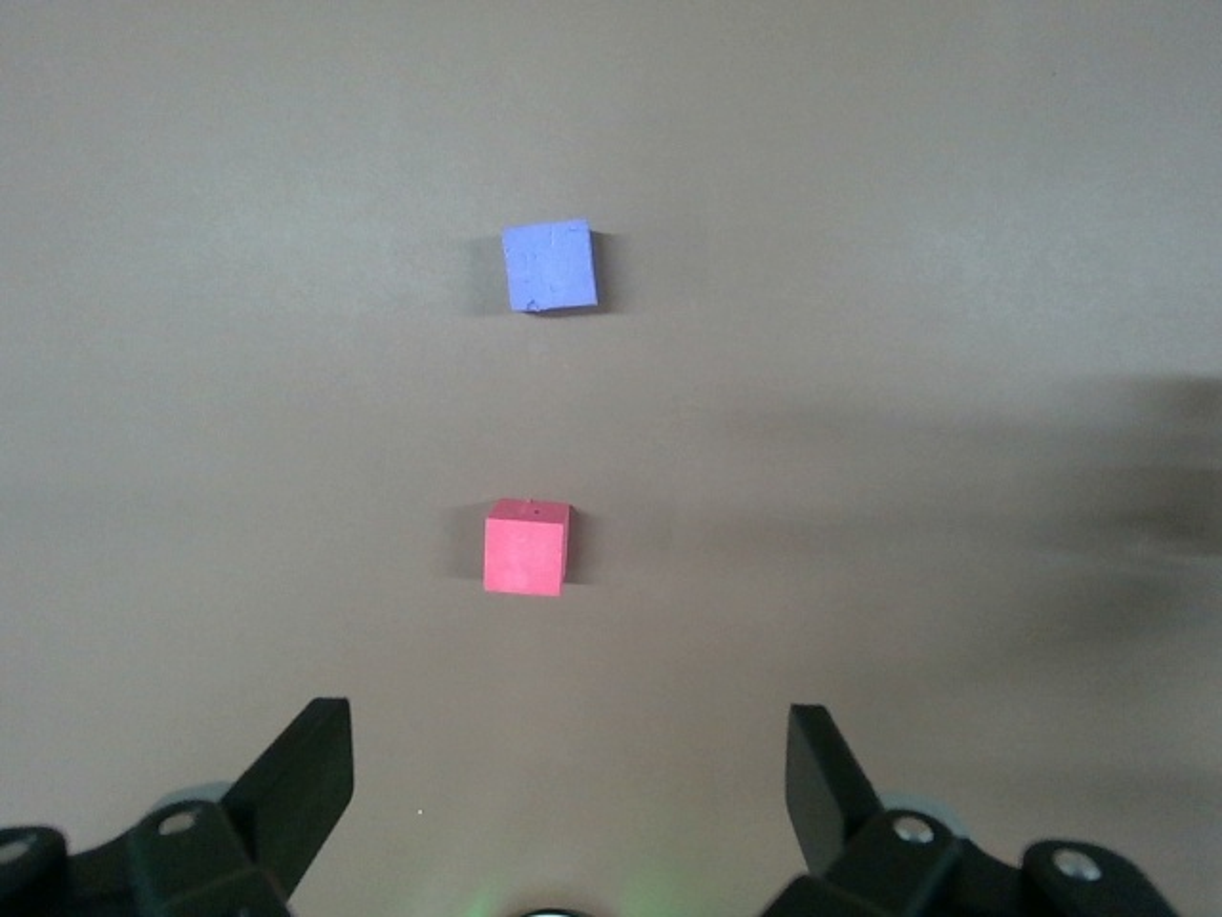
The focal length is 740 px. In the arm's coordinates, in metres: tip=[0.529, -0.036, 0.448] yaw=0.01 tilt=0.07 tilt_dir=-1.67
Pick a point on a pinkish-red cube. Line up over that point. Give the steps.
Pinkish-red cube: at (524, 530)
Spot straight below the gripper: (609, 456)
Error right in the picture ≈ -0.064 m
Error up in the picture ≈ -0.046 m
Picture right, in the arm's axes = (cos(yaw), sin(yaw)) = (cos(0.01), sin(0.01)) = (1.000, 0.010)
Picture up, in the arm's axes = (-sin(yaw), cos(yaw)) = (-0.010, 1.000)
Move = error right × picture right + error up × picture up = -0.064 × (1.000, 0.010) + (-0.046) × (-0.010, 1.000) = (-0.064, -0.047) m
Target = tip + move = (0.529, -0.036) + (-0.064, -0.047) = (0.465, -0.083) m
Length of the move = √((-0.064)² + (-0.047)²) = 0.079 m
Lined up to begin with (within 0.02 m)? 0.079 ≥ 0.02, so no
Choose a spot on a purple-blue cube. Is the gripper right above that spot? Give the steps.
Purple-blue cube: at (548, 256)
Spot straight below the gripper: (609, 456)
Error right in the picture ≈ -0.038 m
Error up in the picture ≈ 0.154 m
Picture right, in the arm's axes = (cos(yaw), sin(yaw)) = (cos(0.01), sin(0.01)) = (1.000, 0.010)
Picture up, in the arm's axes = (-sin(yaw), cos(yaw)) = (-0.010, 1.000)
Move = error right × picture right + error up × picture up = -0.038 × (1.000, 0.010) + 0.154 × (-0.010, 1.000) = (-0.040, 0.154) m
Target = tip + move = (0.529, -0.036) + (-0.040, 0.154) = (0.489, 0.118) m
Length of the move = √((-0.040)² + 0.154²) = 0.159 m
Lined up (within 0.02 m)? 0.159 ≥ 0.02, so no
